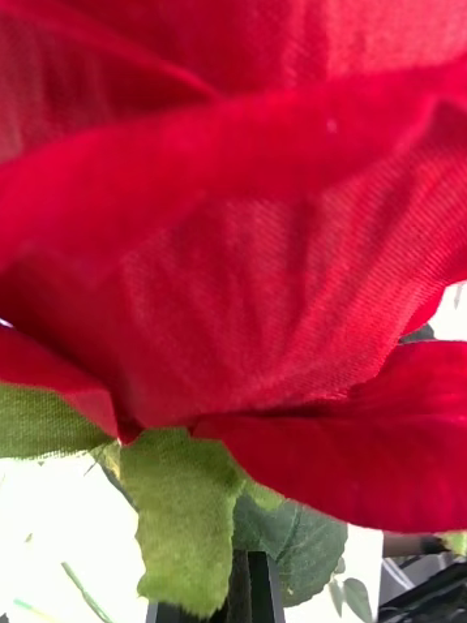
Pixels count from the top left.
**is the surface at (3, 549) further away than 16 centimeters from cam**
yes

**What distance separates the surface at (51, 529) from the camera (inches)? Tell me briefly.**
The estimated depth of the surface at (51, 529) from the camera is 11.0 inches.

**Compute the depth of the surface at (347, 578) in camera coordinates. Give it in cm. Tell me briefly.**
Measured from the camera, the surface at (347, 578) is 69.0 centimeters away.

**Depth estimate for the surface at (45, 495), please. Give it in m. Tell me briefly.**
The z-distance from the camera to the surface at (45, 495) is 0.267 meters.

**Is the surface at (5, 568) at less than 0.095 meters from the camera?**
no

